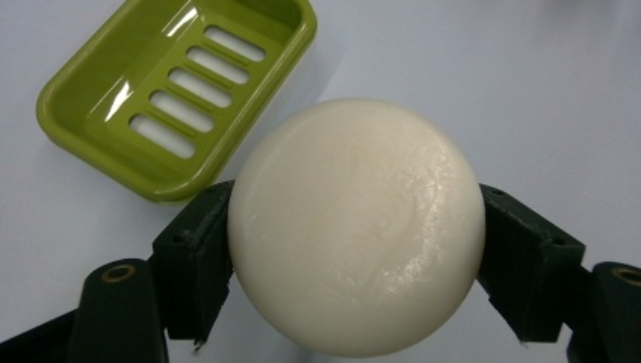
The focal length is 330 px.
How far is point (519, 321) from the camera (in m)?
0.072
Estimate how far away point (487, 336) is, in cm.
16.4
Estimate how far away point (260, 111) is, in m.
0.159
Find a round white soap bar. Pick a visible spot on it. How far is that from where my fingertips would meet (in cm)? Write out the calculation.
Where the fingertips would meet: pixel (348, 203), depth: about 11.4 cm
Round white soap bar: pixel (357, 230), depth: about 7.2 cm
Ahead = object depth - fingertip depth = 7.2 - 11.4 = -4.2 cm
Right of the fingertips: about -0.1 cm
Down from the fingertips: about 0.3 cm
Distance = sqrt(ahead^2 + right^2 + down^2) = sqrt((-4.2)^2 + (-0.1)^2 + 0.3^2) = 4.2 cm
